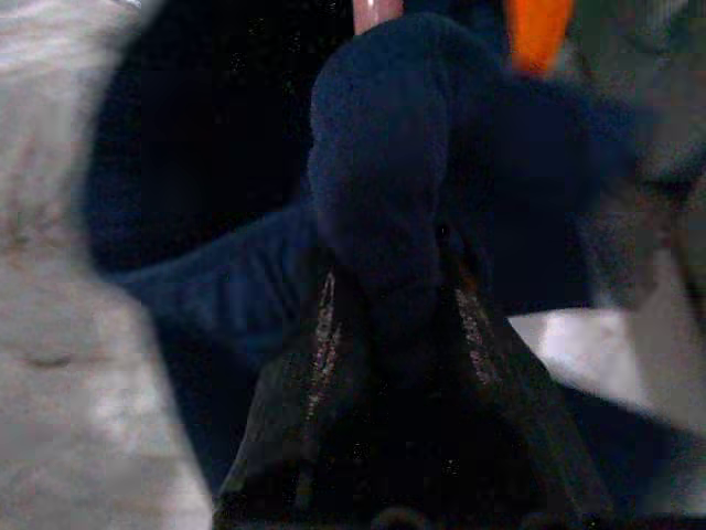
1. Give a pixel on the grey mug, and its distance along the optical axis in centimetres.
no grey mug visible
2. Is there a bunched dark navy garment in view?
yes
3. Depth estimate for the point at <340, 357>, please. In centimetres, please.
6.2 centimeters
4. Estimate depth: the point at <110, 402>. In centimetres, please.
73.8 centimeters
